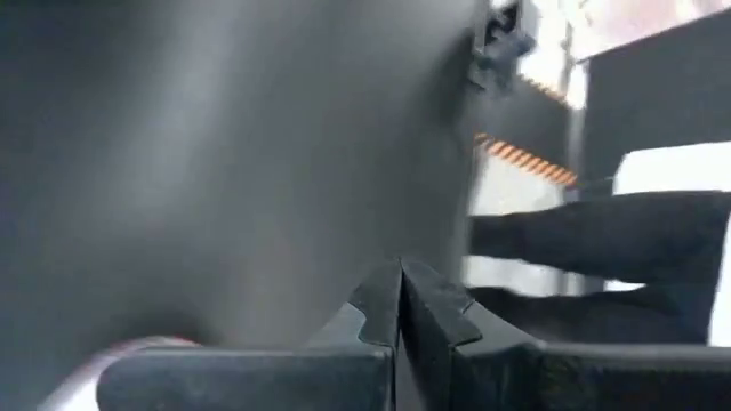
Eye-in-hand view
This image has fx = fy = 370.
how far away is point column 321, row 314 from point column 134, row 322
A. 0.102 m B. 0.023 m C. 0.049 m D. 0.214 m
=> A
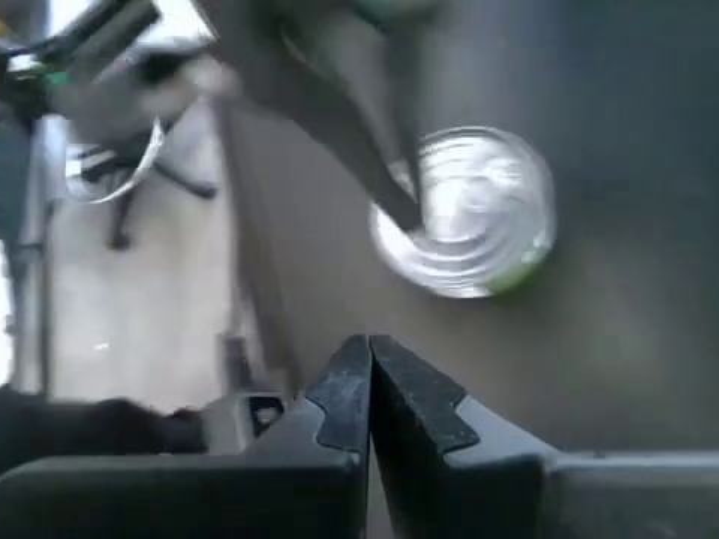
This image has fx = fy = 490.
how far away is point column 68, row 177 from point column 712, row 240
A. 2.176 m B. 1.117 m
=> A
